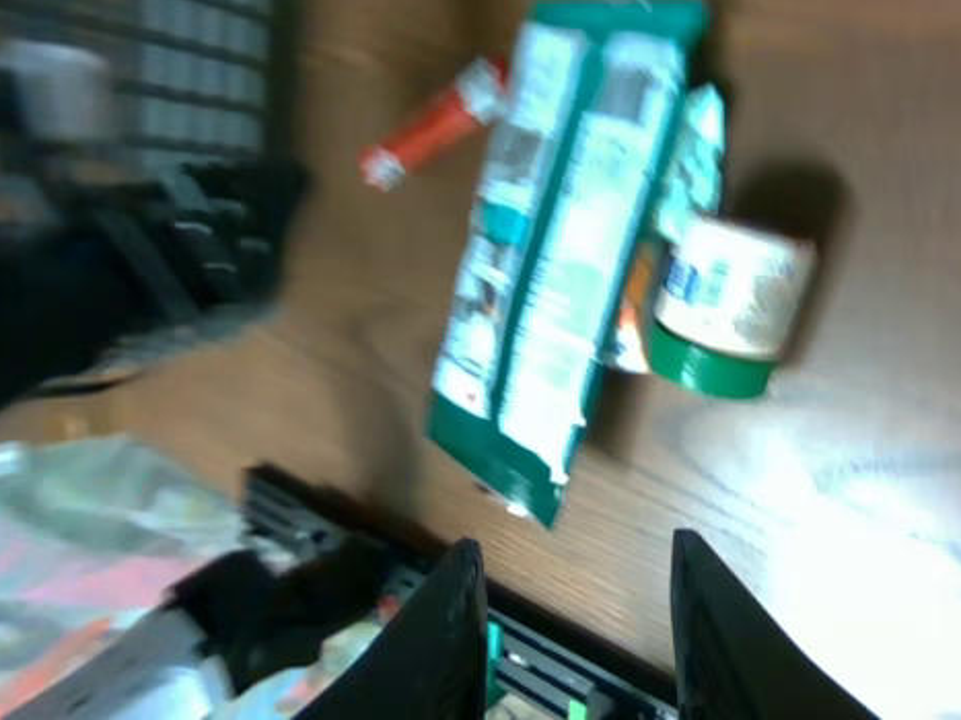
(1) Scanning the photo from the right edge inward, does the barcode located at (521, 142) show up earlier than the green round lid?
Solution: No
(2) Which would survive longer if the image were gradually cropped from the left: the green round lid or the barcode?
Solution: The green round lid
